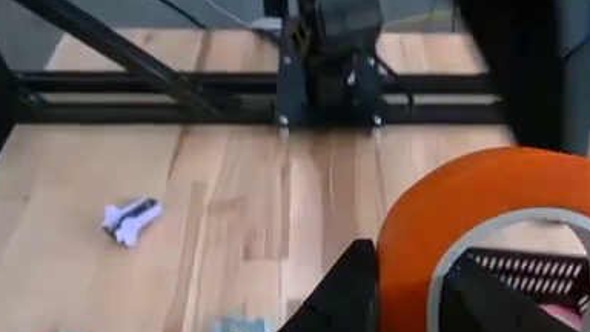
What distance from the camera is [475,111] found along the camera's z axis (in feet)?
1.93

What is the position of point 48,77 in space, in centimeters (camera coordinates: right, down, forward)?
(-28.8, -10.4, 63.2)

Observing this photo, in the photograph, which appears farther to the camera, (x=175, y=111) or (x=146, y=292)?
(x=175, y=111)

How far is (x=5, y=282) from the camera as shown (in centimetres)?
48.1

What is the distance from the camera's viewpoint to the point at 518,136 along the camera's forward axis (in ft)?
0.37

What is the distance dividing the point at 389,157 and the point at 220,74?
234 millimetres

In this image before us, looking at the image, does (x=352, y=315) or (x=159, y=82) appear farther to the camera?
(x=159, y=82)

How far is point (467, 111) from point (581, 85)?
50.7cm

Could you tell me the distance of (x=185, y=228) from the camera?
510 mm

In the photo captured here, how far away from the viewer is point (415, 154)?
0.56m

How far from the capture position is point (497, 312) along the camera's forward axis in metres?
0.07

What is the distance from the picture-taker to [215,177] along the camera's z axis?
55.1 centimetres

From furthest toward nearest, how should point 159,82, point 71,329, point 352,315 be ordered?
point 159,82, point 71,329, point 352,315

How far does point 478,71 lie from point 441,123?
4.65 inches

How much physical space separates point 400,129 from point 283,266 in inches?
8.75

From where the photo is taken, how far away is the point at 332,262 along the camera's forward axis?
476 mm

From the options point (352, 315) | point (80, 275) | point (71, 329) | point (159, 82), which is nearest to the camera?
point (352, 315)

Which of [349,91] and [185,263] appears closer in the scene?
[185,263]

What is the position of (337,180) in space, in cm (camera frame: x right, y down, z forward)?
(4.7, 1.6, 54.0)

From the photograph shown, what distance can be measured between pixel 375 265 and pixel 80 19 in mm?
498

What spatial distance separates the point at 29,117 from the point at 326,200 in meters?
0.35

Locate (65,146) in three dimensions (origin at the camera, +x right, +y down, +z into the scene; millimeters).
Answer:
(-250, -21, 588)

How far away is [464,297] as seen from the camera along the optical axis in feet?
0.24
